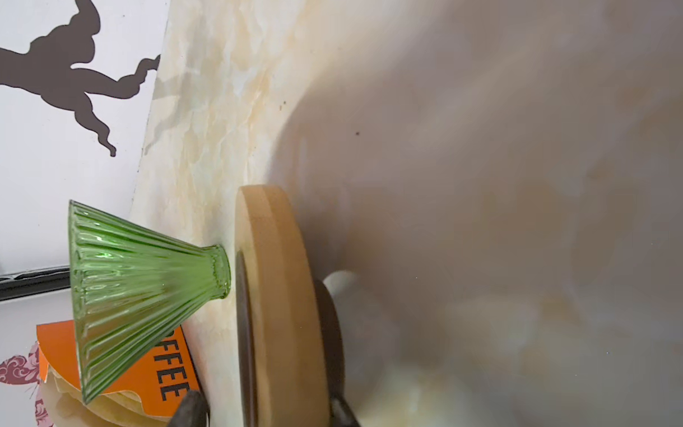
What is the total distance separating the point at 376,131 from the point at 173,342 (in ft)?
0.913

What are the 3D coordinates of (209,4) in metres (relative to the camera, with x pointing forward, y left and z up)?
(0.194, 0.073, 0.109)

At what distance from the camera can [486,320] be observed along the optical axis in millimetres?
92

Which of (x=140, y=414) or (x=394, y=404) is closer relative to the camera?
(x=394, y=404)

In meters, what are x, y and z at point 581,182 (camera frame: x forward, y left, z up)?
(0.075, -0.040, 0.005)

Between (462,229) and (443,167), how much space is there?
0.046 ft

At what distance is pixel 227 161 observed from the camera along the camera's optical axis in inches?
7.77

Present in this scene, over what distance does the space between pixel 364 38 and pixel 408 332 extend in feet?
0.254

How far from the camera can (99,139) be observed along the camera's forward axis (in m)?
0.427

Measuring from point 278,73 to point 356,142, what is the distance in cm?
5.2

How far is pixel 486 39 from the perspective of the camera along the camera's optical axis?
0.273ft

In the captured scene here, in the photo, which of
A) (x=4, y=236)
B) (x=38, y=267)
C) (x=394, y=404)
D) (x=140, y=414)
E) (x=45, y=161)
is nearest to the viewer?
(x=394, y=404)

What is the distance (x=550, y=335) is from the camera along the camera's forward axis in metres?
0.082

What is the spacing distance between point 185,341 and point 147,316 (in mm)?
158

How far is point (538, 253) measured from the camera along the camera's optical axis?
0.269 feet

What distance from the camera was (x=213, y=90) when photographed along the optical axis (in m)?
0.204

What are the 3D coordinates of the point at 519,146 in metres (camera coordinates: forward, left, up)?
(0.082, -0.033, 0.013)

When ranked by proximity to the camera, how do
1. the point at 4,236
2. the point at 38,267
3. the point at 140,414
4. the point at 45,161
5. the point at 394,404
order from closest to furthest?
the point at 394,404, the point at 140,414, the point at 45,161, the point at 4,236, the point at 38,267

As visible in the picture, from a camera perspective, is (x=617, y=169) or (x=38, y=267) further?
(x=38, y=267)

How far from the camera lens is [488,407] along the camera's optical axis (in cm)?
9.5

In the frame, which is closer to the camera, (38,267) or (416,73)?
(416,73)

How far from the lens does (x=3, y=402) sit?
632mm

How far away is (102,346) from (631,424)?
0.173 meters
